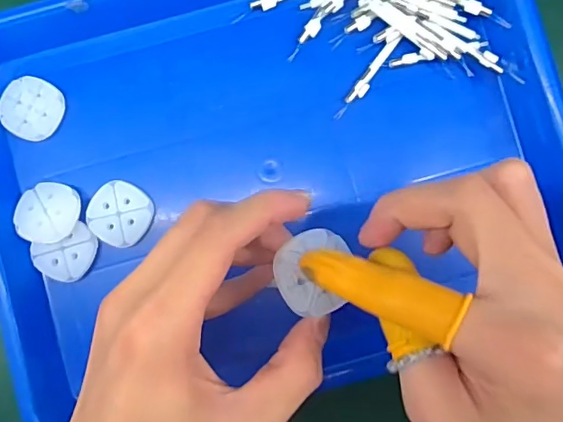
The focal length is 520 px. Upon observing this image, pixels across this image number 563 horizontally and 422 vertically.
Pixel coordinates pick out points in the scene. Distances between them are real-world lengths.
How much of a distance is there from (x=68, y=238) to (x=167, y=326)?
5.19 inches

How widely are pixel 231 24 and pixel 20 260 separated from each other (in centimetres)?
18.4

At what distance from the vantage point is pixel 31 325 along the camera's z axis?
0.28m

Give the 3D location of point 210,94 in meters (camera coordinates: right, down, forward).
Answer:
(-0.043, -0.070, 0.311)

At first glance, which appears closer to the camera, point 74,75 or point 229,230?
point 229,230

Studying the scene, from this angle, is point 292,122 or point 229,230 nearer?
point 229,230

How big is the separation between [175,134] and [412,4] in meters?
0.16

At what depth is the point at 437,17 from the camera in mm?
312

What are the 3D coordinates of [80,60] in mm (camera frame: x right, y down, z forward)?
(-120, -91, 304)

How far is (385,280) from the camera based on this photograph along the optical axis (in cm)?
19.7

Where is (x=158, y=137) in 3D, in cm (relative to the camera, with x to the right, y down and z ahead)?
(-7.5, -4.4, 30.9)

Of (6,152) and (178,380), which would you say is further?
(6,152)

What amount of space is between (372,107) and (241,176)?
0.09 metres

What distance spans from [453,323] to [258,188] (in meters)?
0.15

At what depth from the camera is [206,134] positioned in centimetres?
31.0

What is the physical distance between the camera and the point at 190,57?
0.31 m

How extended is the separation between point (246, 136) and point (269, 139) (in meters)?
0.01

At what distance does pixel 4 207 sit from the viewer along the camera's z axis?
0.28 m

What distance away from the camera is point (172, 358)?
0.19 meters

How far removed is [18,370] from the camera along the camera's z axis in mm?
272

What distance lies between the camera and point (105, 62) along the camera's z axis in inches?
12.01
